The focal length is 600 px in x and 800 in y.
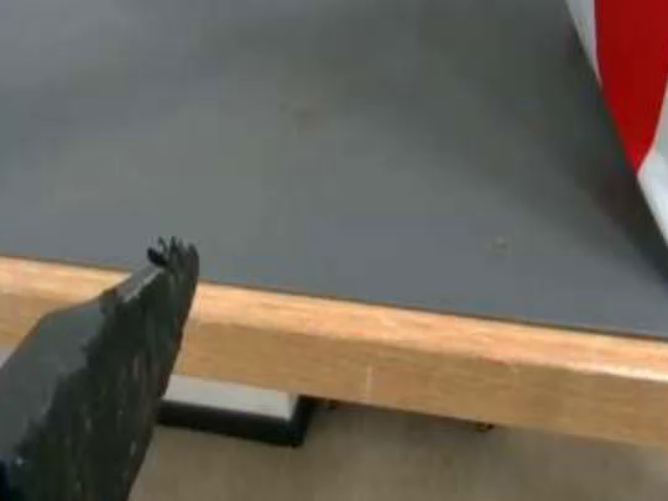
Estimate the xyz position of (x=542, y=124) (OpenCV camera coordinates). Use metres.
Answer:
(0.117, -0.053, 0.329)

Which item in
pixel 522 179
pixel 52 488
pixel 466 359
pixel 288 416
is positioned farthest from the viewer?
pixel 288 416

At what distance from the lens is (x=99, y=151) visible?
0.341 m

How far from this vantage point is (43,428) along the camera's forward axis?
81 millimetres

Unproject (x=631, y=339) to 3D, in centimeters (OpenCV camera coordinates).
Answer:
(11.2, 2.5, 21.5)

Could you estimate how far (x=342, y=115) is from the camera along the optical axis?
0.350 metres

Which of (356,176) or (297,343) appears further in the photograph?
(356,176)

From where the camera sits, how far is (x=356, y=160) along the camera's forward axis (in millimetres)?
314

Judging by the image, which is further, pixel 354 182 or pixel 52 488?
pixel 354 182

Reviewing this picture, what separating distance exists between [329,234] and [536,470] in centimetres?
101.1

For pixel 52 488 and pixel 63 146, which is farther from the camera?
pixel 63 146

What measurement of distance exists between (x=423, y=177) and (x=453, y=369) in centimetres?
9.3

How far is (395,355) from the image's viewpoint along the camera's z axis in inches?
9.15

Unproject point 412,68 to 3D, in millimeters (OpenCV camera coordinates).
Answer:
(53, -90, 395)

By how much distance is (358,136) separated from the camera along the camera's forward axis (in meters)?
0.332

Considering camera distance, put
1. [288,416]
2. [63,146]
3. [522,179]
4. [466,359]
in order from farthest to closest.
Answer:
1. [288,416]
2. [63,146]
3. [522,179]
4. [466,359]

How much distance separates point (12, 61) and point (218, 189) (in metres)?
0.233

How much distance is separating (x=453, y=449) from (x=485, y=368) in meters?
1.021

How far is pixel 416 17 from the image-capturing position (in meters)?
0.468

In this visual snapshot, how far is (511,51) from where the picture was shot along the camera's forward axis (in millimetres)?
407

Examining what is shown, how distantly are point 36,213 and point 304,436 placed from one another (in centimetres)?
100.4

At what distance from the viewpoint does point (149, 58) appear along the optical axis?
0.437 m

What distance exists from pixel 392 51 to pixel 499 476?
88.6cm
